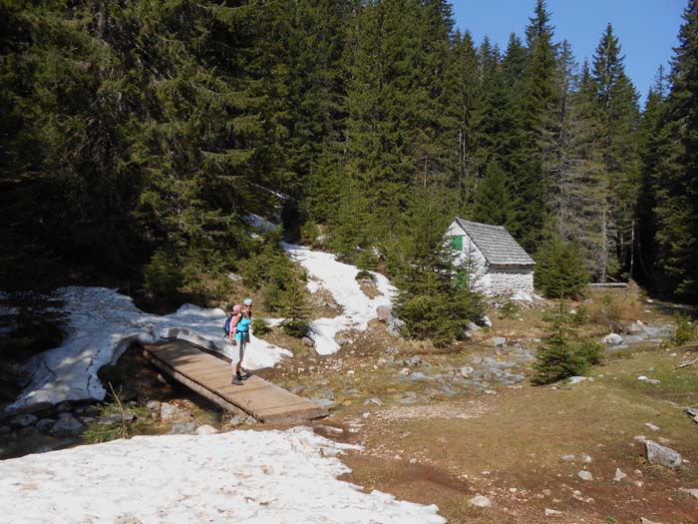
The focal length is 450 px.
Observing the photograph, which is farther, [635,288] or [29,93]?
[635,288]

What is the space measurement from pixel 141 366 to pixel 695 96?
33.8 meters

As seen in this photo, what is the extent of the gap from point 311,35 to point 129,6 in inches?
926

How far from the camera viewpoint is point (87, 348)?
10.9 meters

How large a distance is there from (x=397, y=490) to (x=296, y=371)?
28.8ft

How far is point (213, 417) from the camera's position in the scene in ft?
31.1

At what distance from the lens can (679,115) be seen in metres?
30.0

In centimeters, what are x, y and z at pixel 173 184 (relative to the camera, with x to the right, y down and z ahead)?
(-694, -307, 1767)

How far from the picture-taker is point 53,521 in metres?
3.99

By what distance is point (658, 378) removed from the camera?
9.91 m

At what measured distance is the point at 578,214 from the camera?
125 feet

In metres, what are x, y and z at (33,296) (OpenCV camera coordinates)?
(-7.34, 0.81, 10.41)

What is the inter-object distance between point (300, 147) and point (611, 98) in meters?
36.3

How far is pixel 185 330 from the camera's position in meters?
13.5

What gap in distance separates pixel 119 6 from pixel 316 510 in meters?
18.6

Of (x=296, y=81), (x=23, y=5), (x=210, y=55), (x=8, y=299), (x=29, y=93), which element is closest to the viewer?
(x=8, y=299)

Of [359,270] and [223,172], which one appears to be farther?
[359,270]

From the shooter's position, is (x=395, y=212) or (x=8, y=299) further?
(x=395, y=212)

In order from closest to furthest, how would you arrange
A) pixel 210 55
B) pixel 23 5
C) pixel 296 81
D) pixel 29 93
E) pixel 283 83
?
pixel 23 5 → pixel 29 93 → pixel 210 55 → pixel 283 83 → pixel 296 81

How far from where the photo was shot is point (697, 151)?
27250 mm

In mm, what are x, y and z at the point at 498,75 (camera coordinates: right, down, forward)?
(15931, -19927, 47875)

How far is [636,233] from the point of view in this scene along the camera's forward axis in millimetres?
43344

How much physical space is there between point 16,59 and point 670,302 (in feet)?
125
